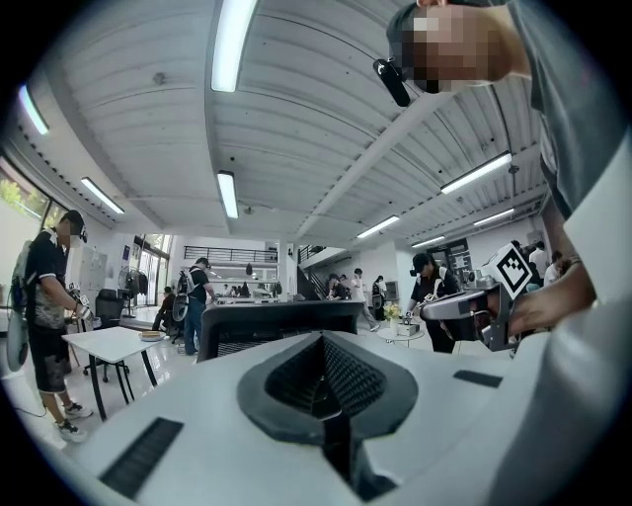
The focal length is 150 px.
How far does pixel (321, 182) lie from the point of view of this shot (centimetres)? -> 234.7 centimetres
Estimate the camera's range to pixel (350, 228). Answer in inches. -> 163.5 inches
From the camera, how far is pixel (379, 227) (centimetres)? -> 306.1 centimetres
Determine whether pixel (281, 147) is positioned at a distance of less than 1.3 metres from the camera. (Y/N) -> N
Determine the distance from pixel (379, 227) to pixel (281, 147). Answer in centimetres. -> 243.0 centimetres
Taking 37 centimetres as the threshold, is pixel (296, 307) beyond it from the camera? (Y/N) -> N
